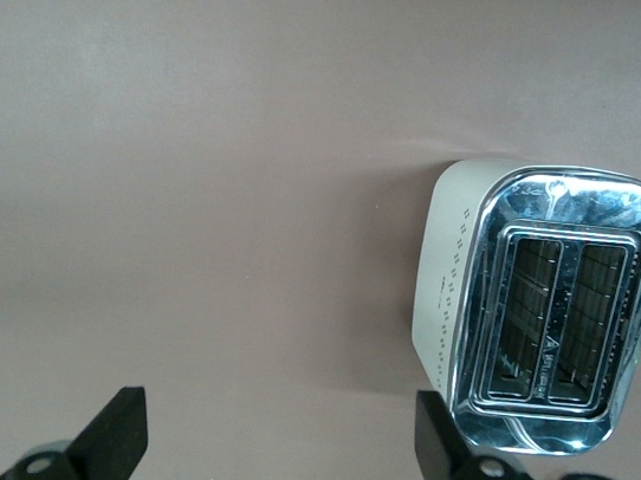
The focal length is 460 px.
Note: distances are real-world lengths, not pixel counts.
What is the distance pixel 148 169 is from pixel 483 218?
1.211ft

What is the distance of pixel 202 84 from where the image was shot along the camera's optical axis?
1.646 feet

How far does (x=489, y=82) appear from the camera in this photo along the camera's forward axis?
503mm

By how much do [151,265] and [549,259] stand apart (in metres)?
0.42

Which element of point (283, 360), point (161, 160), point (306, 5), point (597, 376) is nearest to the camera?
point (597, 376)

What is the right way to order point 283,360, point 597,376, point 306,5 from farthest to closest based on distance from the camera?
point 283,360 → point 306,5 → point 597,376

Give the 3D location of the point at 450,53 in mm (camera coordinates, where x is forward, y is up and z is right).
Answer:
(497, 204, 141)

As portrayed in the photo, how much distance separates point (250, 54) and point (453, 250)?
301 mm

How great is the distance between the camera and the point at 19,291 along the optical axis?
0.55 metres

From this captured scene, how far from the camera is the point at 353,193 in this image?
529 mm

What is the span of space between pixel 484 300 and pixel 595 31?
0.34 metres

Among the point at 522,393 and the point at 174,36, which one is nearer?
the point at 522,393

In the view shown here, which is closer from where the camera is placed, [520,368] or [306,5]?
[520,368]

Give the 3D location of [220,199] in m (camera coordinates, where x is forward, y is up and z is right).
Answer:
(0.529, 0.047, -0.116)

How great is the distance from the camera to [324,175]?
1.719 feet

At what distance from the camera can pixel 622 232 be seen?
1.169 ft

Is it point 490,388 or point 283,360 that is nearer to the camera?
point 490,388

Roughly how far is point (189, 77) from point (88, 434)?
1.489ft

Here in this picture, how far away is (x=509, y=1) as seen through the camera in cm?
48.5

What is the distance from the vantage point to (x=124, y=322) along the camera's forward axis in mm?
561

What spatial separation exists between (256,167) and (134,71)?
0.17m

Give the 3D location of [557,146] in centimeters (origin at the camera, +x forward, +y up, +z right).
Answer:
(51.8, 10.7, 26.9)

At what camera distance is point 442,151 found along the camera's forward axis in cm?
51.9
